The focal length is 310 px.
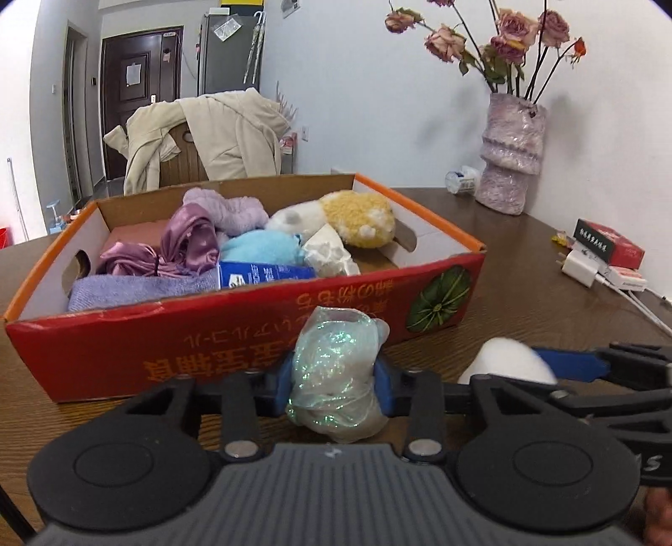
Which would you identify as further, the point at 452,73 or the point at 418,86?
the point at 418,86

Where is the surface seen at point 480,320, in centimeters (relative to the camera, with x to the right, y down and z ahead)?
(12.8, 3.5, 25.4)

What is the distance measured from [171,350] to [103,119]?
4606mm

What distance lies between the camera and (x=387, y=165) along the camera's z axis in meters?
1.03

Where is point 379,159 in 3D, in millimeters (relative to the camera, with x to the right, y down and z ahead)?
(160, -435, 1066)

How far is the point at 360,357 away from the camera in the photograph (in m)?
0.13

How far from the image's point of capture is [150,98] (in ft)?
10.25

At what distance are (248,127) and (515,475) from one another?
98.9 cm

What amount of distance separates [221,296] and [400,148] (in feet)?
3.12

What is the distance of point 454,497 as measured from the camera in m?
0.04

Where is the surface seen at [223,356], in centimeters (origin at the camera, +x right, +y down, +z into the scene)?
(-6.2, 4.2, 16.4)

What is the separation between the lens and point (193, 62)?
306.5cm

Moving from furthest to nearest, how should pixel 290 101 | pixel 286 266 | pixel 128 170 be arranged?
pixel 290 101
pixel 128 170
pixel 286 266

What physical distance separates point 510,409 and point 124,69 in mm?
4758

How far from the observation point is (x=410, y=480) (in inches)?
1.92

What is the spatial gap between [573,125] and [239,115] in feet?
2.89

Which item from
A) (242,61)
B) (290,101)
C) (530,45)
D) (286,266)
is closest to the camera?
(286,266)

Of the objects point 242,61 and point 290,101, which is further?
point 242,61

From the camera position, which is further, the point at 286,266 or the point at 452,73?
the point at 452,73

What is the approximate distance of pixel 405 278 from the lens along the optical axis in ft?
0.60

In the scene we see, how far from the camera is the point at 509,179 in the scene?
516mm

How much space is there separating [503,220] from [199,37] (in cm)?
281.8

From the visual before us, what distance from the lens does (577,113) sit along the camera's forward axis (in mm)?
407
